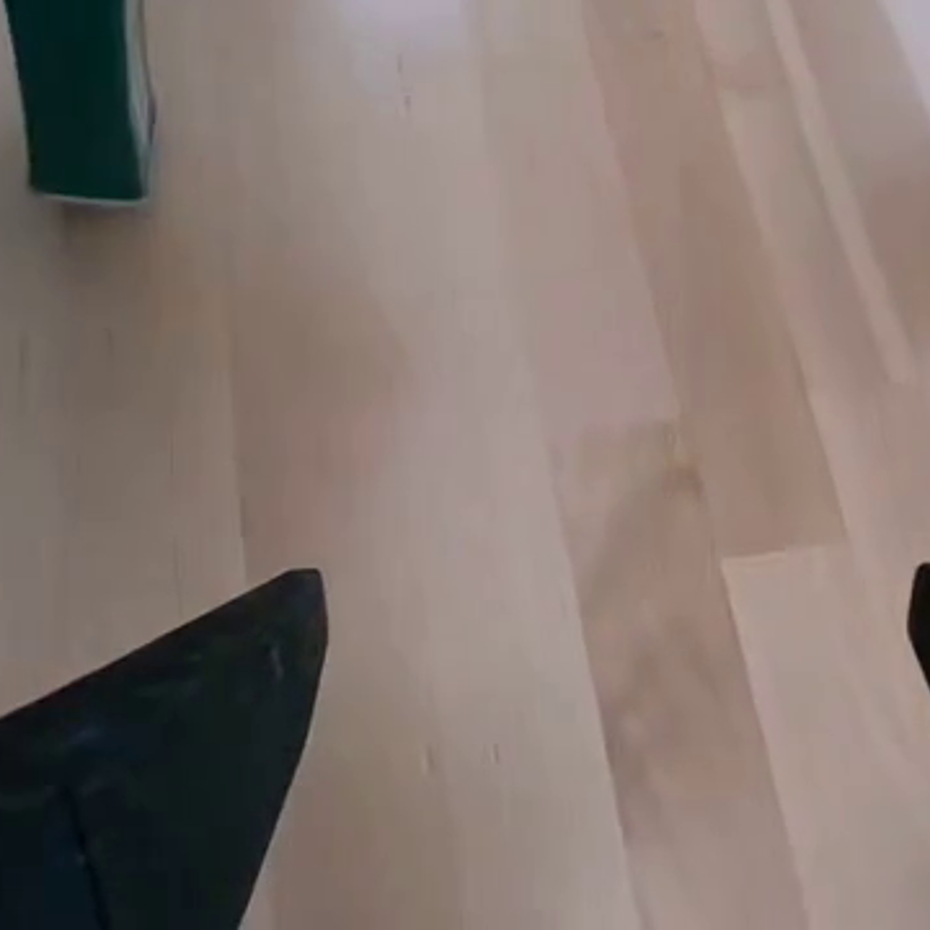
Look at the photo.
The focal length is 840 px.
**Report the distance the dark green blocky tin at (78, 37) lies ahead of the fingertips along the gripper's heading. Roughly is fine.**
14 cm more.

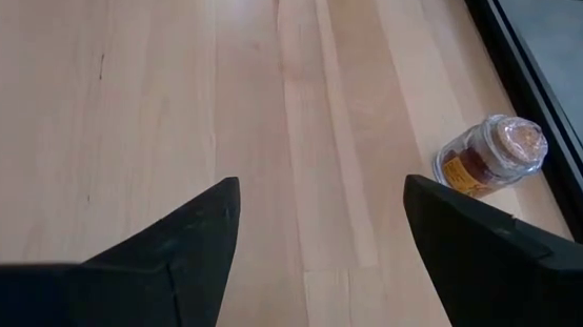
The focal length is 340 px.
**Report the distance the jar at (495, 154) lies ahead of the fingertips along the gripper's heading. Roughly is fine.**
9 cm more.

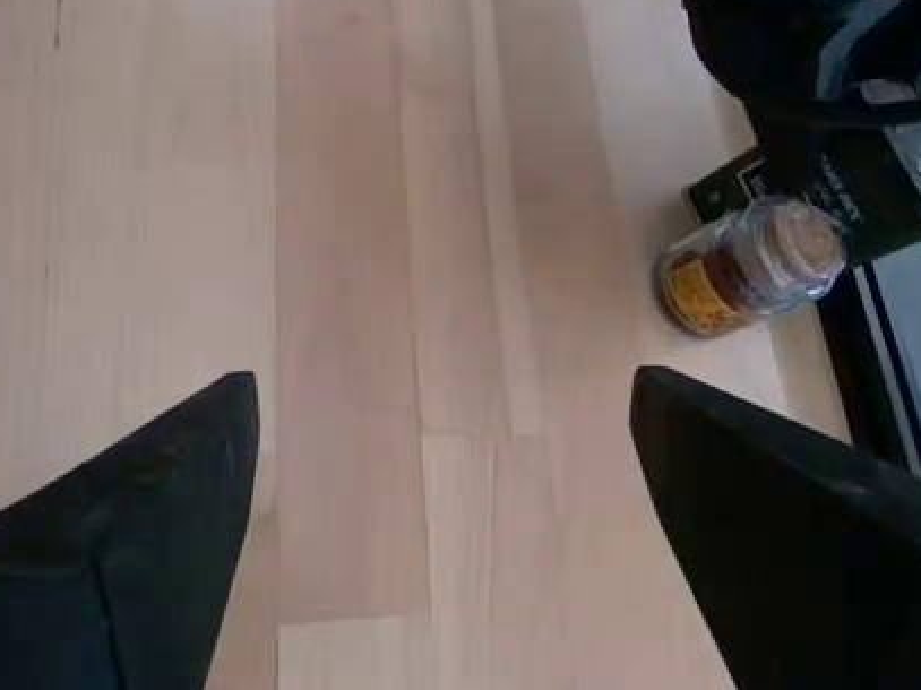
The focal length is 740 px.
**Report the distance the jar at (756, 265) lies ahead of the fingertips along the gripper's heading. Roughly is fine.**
14 cm more.

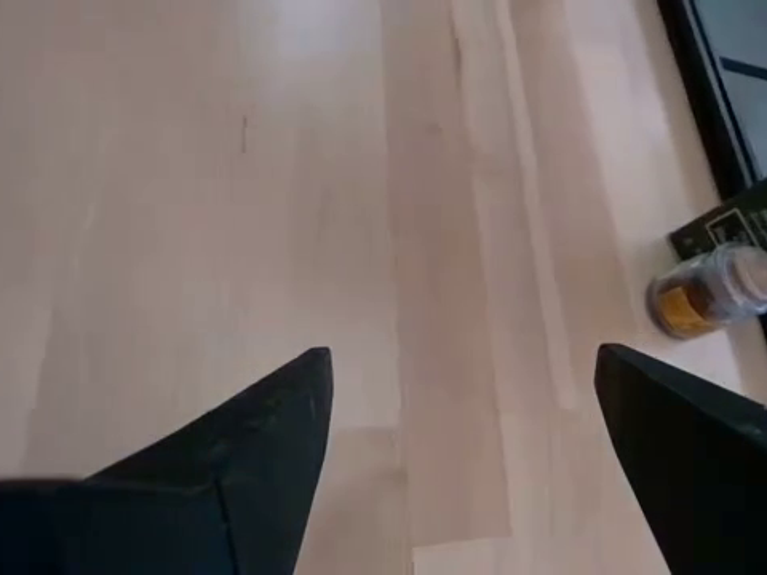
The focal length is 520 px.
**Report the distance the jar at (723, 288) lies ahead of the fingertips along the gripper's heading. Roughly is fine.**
15 cm more.

